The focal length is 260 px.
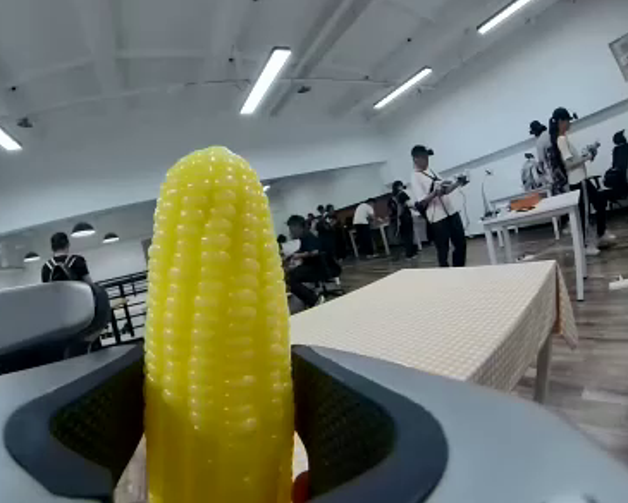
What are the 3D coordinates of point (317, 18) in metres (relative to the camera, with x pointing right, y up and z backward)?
(0.262, 2.792, -2.535)

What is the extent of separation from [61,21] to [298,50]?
3.00 metres

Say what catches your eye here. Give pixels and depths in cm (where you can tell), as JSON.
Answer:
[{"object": "cob", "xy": [217, 336]}, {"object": "table", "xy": [446, 321], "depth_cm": 77.3}]

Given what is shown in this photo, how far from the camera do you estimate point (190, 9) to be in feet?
5.91

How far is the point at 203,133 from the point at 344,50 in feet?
8.31

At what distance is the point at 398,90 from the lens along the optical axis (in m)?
3.77

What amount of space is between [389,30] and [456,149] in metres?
2.44

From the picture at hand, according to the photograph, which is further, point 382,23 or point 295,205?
point 295,205

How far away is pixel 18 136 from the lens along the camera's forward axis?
1.84m

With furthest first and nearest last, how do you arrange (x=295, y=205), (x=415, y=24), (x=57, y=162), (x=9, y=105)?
(x=295, y=205), (x=415, y=24), (x=57, y=162), (x=9, y=105)

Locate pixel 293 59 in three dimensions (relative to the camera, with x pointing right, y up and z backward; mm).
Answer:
(-122, 2711, -3177)

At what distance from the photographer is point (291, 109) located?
4454 mm

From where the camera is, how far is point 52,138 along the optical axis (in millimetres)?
2253

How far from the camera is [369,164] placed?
5931 millimetres

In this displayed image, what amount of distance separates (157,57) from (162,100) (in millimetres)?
854

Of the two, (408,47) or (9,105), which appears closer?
(9,105)

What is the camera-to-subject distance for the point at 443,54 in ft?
12.44

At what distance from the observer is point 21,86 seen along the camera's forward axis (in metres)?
1.32
